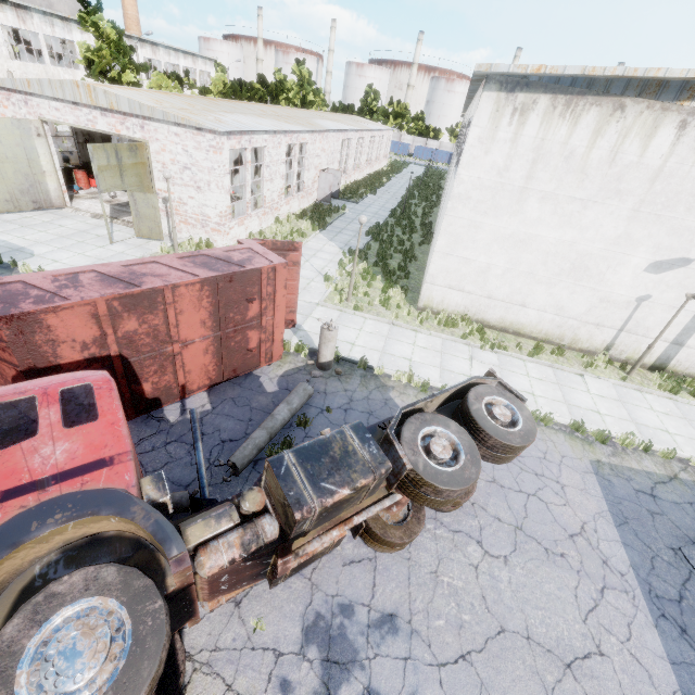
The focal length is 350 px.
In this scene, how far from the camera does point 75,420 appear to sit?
16.7 feet

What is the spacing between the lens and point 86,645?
2.77m

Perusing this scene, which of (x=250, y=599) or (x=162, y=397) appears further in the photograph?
(x=162, y=397)

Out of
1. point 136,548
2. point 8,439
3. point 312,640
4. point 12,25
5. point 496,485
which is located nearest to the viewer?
point 136,548

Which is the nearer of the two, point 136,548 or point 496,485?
point 136,548

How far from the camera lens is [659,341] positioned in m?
12.9

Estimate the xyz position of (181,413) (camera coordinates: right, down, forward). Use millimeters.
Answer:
(-3961, 1572, 8312)

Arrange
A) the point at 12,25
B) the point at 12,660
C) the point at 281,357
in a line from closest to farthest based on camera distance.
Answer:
1. the point at 12,660
2. the point at 281,357
3. the point at 12,25

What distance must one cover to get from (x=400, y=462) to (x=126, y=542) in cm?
329

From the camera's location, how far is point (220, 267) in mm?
7980

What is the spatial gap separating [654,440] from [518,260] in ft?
22.9

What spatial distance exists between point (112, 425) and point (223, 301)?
444 cm

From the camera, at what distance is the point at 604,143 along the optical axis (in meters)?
10.4

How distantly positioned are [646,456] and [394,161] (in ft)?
205

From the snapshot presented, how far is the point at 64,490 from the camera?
11.3 feet

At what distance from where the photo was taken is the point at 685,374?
13258mm

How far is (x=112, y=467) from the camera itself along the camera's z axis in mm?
3709

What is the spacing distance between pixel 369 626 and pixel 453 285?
1147cm

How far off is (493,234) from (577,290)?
3.74m

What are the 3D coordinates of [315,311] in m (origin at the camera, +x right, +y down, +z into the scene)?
(-1.23, -1.40, 13.36)

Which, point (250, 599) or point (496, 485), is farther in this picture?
point (496, 485)

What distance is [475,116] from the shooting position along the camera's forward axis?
10875mm

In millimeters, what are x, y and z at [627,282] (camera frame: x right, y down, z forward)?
(9795, -2263, 12172)
